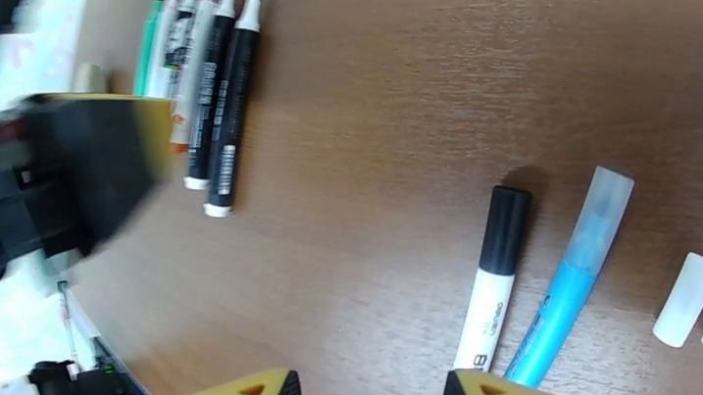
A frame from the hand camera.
- Sweeping the black cap at (510,205) away from the frosted cap at (690,292) means moving it which way in the image, left or right?
[a] right
[b] left
- [b]
- In image terms, which way, right or left, should the gripper shift to go from the frosted cap at (690,292) over to the black cap at (510,205)?
[a] right
[b] left
- [b]
